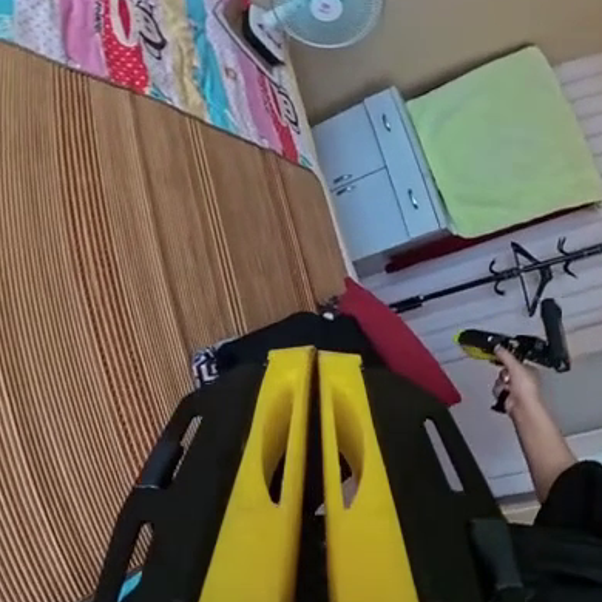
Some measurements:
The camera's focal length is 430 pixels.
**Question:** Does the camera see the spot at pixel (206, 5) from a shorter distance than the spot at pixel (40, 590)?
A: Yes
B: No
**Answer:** B: No

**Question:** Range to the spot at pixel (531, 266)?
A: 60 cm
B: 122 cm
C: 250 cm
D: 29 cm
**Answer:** C: 250 cm

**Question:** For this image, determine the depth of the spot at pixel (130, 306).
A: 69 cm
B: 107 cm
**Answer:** A: 69 cm

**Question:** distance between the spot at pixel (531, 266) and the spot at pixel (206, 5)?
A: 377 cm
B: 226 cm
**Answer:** B: 226 cm

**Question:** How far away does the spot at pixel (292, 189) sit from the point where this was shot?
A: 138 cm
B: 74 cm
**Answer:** A: 138 cm

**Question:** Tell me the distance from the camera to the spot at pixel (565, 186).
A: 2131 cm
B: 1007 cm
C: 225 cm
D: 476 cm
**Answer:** C: 225 cm

